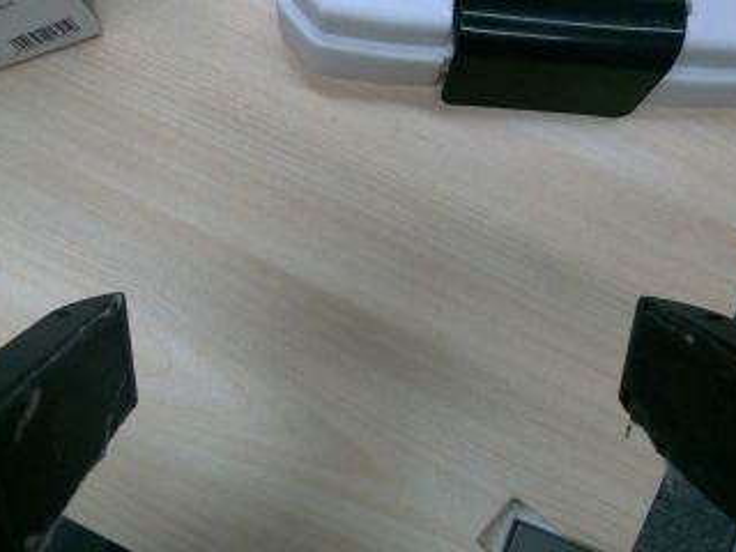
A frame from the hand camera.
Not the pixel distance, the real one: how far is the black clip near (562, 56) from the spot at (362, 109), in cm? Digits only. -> 6.4
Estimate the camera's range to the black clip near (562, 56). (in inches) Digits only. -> 6.1
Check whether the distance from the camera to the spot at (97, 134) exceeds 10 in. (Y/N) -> N
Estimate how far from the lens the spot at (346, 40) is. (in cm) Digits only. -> 15.7
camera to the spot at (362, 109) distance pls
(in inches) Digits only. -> 6.9
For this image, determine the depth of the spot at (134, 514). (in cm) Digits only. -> 16.2
